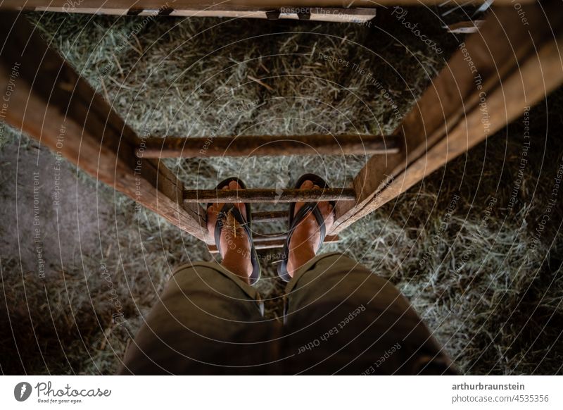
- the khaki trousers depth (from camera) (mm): 617
